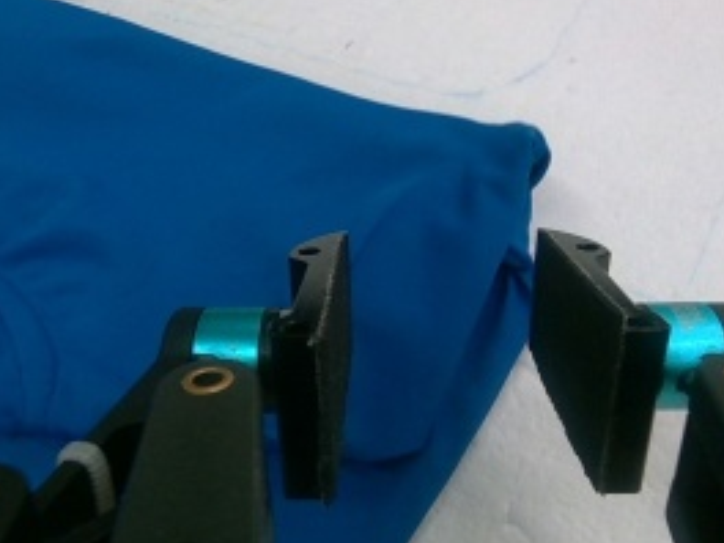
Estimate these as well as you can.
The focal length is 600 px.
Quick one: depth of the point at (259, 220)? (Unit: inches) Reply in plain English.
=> The distance from the camera to the point at (259, 220) is 7 in.
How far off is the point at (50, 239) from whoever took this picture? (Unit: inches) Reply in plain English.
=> From the viewpoint of this photo, the point at (50, 239) is 8 in away.
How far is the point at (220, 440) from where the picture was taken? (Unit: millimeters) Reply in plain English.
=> The range from the camera to the point at (220, 440) is 61 mm.
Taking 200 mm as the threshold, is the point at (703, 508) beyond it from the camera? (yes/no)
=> no
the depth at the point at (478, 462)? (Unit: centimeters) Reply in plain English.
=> The depth of the point at (478, 462) is 14 cm.
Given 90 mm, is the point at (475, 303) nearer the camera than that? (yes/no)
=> no
